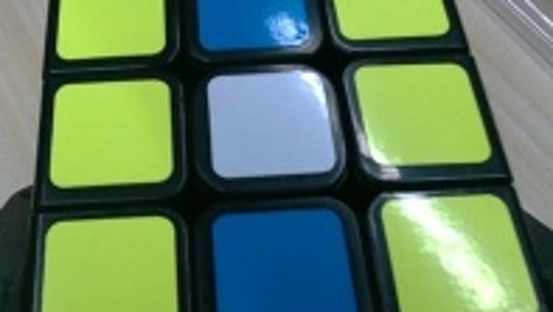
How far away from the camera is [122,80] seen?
0.08 meters

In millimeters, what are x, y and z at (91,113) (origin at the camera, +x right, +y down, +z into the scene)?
(-24, -5, 75)

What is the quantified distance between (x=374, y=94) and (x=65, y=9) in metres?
0.04

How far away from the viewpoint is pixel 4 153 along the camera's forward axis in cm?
13.3

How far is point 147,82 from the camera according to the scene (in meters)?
0.08

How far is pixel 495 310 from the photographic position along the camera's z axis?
0.220ft

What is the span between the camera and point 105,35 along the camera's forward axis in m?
0.08

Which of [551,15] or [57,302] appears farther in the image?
[551,15]

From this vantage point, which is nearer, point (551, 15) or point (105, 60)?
point (105, 60)

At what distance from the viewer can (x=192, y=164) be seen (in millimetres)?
73

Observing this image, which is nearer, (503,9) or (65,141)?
(65,141)

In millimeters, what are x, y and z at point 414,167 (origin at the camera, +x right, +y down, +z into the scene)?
(16, 1, 75)

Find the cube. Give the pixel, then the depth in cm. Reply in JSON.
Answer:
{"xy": [284, 158], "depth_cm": 7.4}

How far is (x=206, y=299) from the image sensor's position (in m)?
0.06

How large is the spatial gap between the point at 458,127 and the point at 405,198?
12mm

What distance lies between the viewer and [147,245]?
0.07m

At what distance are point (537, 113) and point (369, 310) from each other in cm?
10.4
